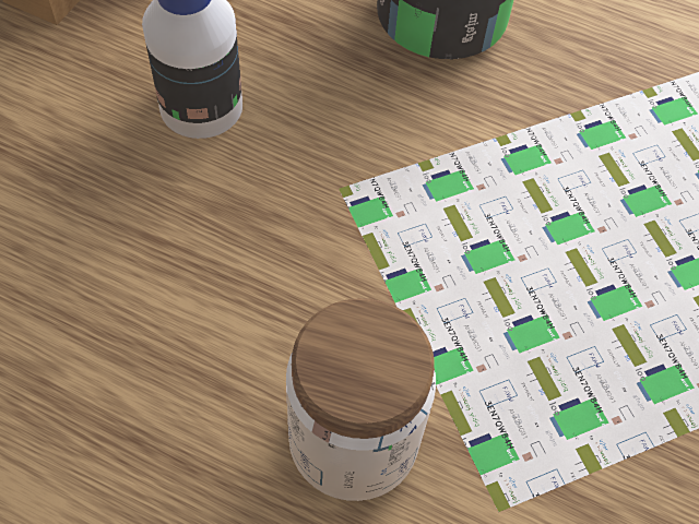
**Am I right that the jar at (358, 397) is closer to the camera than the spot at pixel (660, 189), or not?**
yes

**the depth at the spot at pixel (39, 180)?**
0.571 m

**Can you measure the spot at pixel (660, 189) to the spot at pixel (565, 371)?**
0.141 m

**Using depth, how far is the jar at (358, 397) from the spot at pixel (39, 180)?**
0.274 m

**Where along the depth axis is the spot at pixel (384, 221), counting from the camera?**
0.566 m

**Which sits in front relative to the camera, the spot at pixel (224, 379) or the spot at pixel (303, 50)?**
the spot at pixel (224, 379)

